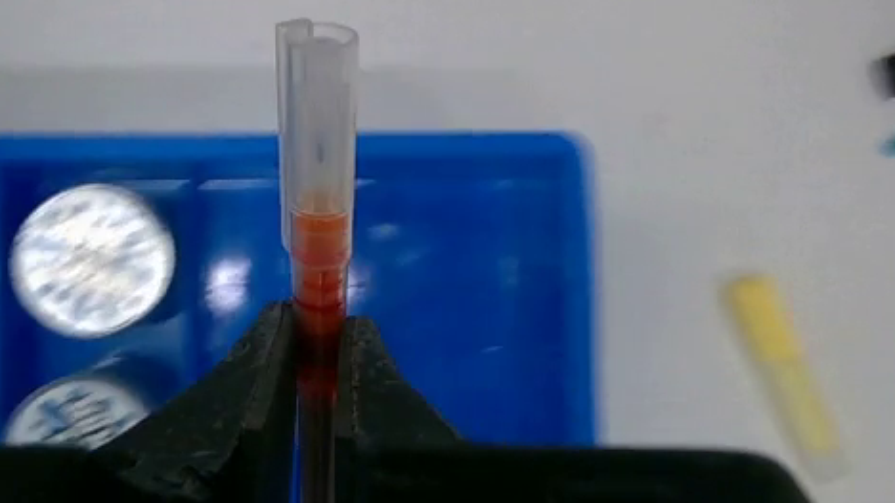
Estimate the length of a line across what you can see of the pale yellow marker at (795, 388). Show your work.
Physical span ≈ 12.4 cm
Edge pixels: (742, 277), (836, 474)
Span in pixels = sqrt((836 - 742)^2 + (474 - 277)^2) = 218 px
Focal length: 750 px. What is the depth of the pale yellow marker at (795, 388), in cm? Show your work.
Depth = focal length * physical span / span in pixels = 750 * 12.4 / 218 = 42.7 cm
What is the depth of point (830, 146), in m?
0.42
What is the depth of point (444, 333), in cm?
39.4
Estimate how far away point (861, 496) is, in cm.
41.4
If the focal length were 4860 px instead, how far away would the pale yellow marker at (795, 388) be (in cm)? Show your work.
Depth = focal length * physical span / span in pixels = 4860 * 12.4 / 218 = 276.4 cm
